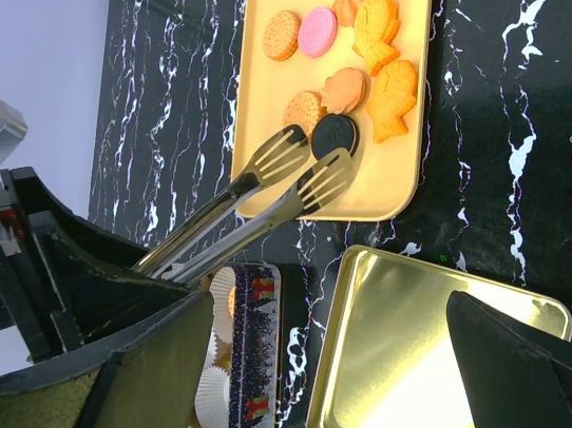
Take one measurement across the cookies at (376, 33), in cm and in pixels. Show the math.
Physical size ≈ 3.3 cm
Endpoints: (355, 33), (395, 34)
Size in pixels = √((395 - 355)² + (34 - 33)²) = 40 px
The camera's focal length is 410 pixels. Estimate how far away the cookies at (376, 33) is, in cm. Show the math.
Depth = focal length · physical size / size in pixels = 410 · 3.3 / 40 = 33.8 cm
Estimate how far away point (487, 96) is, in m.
0.286
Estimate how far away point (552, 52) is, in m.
0.260
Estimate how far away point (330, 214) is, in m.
0.365
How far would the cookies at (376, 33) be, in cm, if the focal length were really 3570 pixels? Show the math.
Depth = focal length · physical size / size in pixels = 3570 · 3.3 / 40 = 294.5 cm
